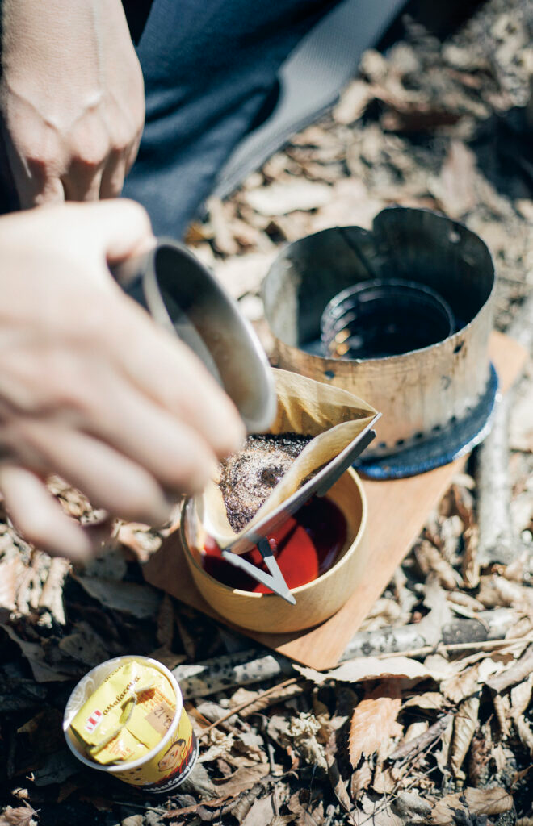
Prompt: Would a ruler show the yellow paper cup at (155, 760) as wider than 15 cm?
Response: No.

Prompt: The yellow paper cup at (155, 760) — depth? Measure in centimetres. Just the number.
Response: 41.8

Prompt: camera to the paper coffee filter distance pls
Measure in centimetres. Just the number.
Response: 48.8

